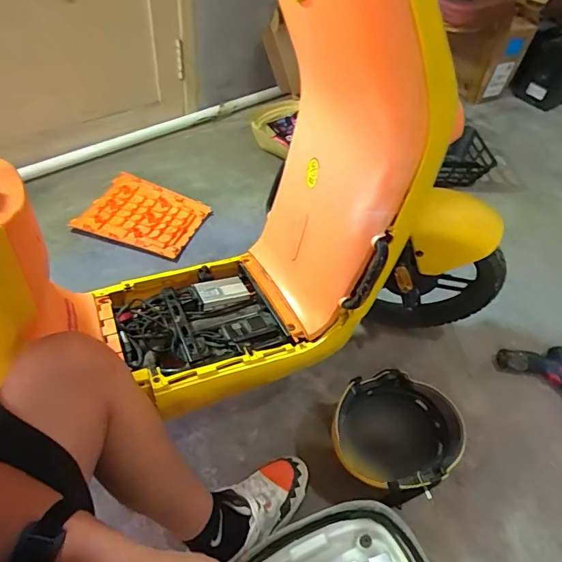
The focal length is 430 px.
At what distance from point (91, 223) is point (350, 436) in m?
0.88

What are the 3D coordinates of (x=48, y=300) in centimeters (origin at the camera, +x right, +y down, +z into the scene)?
(-32.4, 2.7, 59.8)

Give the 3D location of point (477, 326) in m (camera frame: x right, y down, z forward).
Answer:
(0.510, 0.118, 1.119)

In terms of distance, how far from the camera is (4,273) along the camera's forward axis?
48.8cm

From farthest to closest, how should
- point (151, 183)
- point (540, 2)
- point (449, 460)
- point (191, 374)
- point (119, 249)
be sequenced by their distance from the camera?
1. point (540, 2)
2. point (151, 183)
3. point (119, 249)
4. point (449, 460)
5. point (191, 374)

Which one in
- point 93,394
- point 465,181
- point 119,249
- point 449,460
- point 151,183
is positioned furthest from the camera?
point 465,181

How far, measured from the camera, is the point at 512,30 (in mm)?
1680

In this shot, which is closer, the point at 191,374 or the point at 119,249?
the point at 191,374

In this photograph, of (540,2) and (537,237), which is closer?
(537,237)

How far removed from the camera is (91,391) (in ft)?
1.73

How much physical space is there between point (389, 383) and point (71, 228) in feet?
3.03

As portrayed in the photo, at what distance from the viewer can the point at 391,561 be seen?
72.8cm

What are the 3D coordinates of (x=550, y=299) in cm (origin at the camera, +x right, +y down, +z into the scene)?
(77.0, 5.4, 122.8)

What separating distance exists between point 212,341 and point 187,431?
0.784 feet

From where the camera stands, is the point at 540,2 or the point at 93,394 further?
the point at 540,2

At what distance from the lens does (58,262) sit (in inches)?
46.02

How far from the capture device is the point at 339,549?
2.400ft

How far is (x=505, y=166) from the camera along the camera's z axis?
5.193ft

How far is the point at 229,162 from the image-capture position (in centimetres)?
155.7

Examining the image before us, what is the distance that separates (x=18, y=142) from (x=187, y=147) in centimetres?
52.5

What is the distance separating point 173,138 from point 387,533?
129.4 centimetres

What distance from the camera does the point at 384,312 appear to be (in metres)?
1.08

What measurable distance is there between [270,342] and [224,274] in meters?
0.21
